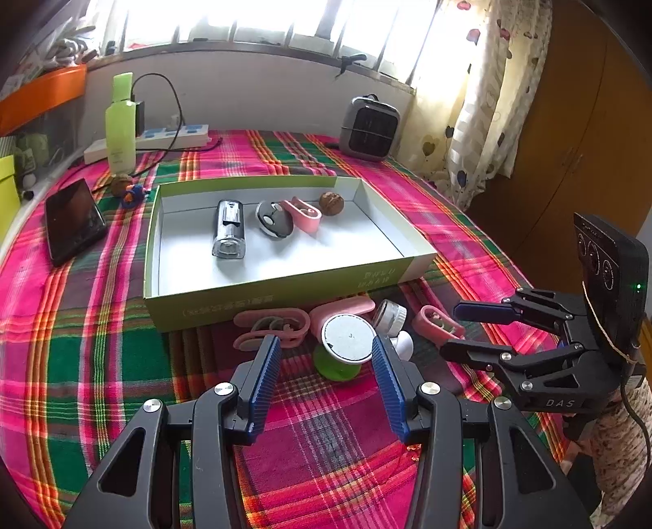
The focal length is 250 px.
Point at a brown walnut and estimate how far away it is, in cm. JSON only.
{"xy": [331, 203], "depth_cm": 26.7}
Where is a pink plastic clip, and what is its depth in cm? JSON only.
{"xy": [303, 213], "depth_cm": 24.0}
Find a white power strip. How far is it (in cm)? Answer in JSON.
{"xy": [171, 136], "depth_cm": 32.2}
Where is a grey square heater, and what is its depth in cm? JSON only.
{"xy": [368, 128], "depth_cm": 43.6}
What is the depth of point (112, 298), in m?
0.141
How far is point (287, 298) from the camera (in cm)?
16.8
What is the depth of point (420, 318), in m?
0.188
